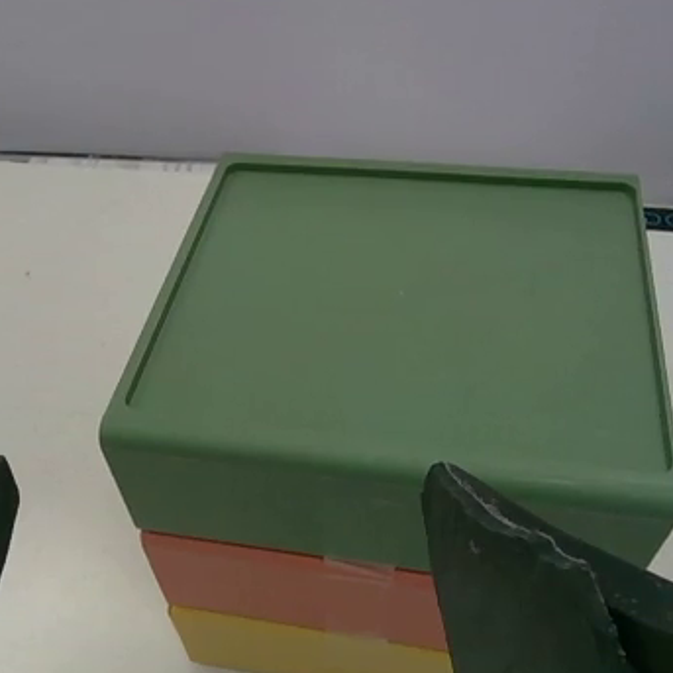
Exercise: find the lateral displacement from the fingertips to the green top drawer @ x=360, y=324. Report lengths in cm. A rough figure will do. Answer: 5 cm to the right
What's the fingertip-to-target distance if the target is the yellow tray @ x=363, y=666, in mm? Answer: 284 mm
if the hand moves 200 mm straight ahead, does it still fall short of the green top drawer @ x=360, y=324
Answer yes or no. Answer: No
